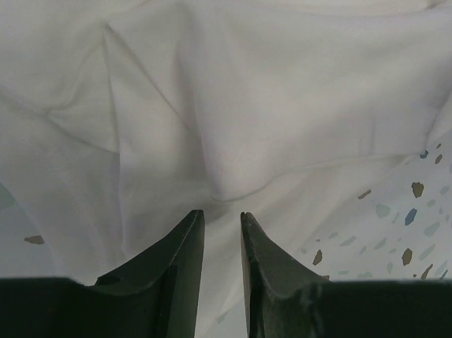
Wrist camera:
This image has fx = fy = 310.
Query: Should you shift left or right to be lined up with the white cloth at column 257, row 92? Tell me briefly.
Result: My answer: right.
Query: How far ahead along the tool axis is the white cloth at column 257, row 92 from the TCP? Tell me briefly.
Result: 1.4 inches more.
